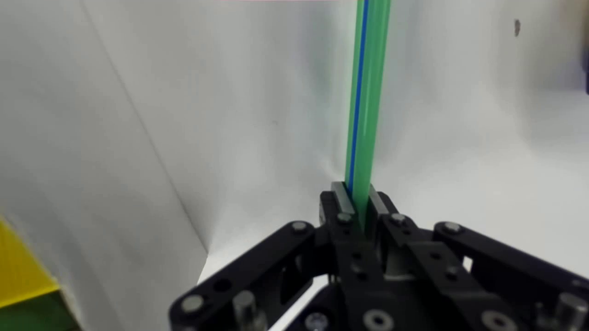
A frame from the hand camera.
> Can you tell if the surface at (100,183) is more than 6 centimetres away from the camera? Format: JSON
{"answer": true}
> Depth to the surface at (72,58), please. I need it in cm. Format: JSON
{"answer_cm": 12.7}
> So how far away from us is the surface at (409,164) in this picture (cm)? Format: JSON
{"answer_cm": 17.6}
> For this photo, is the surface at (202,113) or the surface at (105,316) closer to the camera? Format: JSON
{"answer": "surface at (105,316)"}
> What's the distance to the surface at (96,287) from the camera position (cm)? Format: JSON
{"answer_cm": 10.5}
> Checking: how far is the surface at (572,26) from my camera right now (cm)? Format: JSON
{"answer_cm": 14.7}
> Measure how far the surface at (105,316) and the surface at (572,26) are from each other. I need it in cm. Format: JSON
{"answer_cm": 22.9}
